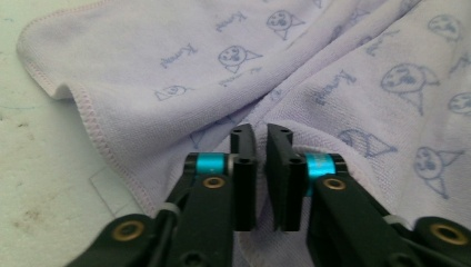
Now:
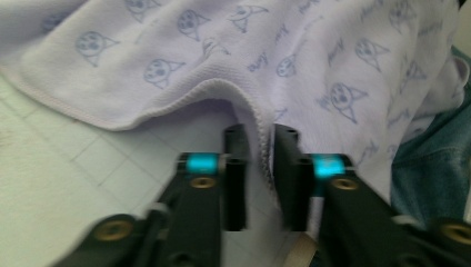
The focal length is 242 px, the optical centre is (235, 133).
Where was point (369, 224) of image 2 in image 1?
on the gripper
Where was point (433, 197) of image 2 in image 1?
out of view
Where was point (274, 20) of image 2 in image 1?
out of view
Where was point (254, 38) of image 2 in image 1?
out of view
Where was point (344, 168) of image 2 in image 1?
on the gripper
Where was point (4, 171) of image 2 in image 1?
out of view
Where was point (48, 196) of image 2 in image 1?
out of view
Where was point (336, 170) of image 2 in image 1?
on the gripper
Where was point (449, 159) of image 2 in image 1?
out of view
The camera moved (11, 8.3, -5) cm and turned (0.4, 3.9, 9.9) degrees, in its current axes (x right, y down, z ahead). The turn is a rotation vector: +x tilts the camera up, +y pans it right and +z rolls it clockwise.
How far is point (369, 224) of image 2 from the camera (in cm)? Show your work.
Same point in image 1: it moves with the camera, so can't triangulate
Depth ≈ 5.5 cm
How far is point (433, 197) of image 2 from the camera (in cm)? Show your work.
Same point in image 1: out of view, so can't triangulate
Depth ≈ 21.9 cm
